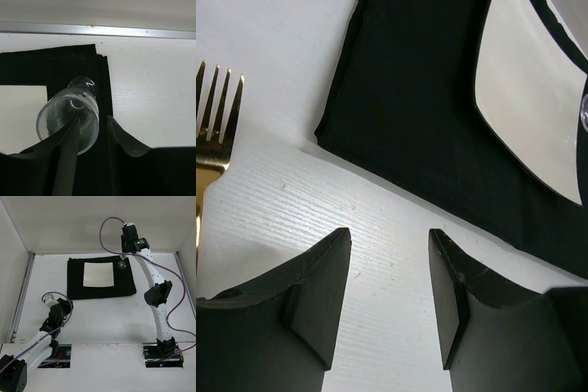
From where this photo was taken, how far away is the gold fork at 199,163? Give it in inches. No need to be exact. Leave out the unit. 6
Tell me whether the gold fork at 199,163 sits left of the fingers. yes
